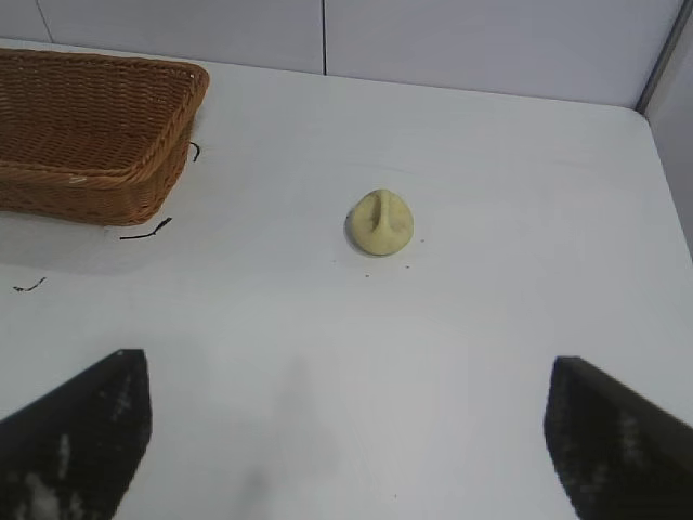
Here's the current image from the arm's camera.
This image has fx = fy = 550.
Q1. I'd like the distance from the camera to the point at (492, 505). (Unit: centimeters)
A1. 33.6 centimeters.

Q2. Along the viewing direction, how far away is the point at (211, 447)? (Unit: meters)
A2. 0.359 meters.

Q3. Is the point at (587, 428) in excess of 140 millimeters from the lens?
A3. No.

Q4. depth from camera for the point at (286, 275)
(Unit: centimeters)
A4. 46.6 centimeters.

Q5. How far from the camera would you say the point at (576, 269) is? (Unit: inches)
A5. 18.7 inches.

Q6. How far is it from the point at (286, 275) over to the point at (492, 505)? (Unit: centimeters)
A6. 23.1 centimeters.

